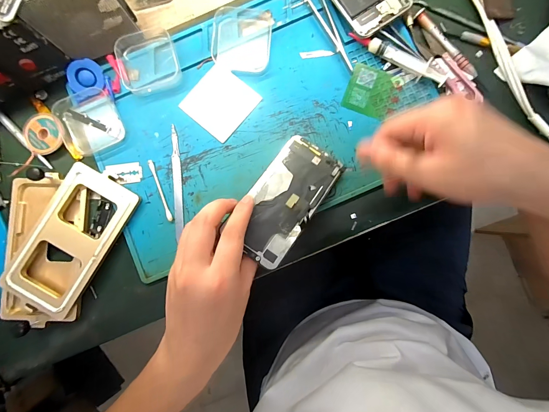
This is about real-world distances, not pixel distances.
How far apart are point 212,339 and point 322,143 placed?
0.721 feet

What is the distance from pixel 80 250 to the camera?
297 millimetres

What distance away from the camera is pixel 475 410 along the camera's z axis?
23.3cm

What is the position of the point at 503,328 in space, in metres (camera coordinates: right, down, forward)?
(0.797, 0.426, 0.924)

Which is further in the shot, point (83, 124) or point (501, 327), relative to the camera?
point (501, 327)

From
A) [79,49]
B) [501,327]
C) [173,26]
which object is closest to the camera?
[79,49]

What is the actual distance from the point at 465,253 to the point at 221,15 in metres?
0.589

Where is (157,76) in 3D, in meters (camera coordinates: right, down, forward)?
(-0.134, -0.148, 0.310)

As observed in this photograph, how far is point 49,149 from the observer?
31.0 centimetres

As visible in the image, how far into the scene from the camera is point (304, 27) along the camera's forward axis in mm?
304

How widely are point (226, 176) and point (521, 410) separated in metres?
0.343

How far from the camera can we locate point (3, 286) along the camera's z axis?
0.291m

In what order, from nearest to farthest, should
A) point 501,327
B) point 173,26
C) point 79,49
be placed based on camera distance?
1. point 79,49
2. point 173,26
3. point 501,327

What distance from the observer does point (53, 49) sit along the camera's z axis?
0.903ft

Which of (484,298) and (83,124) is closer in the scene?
(83,124)

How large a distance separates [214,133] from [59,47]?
174 mm

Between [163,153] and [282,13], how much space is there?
0.208m

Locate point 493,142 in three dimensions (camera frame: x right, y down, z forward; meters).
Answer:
(0.147, -0.042, 0.177)

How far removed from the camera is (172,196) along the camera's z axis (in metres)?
0.305

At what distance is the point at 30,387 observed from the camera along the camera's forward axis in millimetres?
931

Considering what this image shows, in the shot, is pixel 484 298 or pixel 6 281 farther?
pixel 484 298

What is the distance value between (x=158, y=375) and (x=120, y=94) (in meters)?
0.294

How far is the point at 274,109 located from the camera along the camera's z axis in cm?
30.2
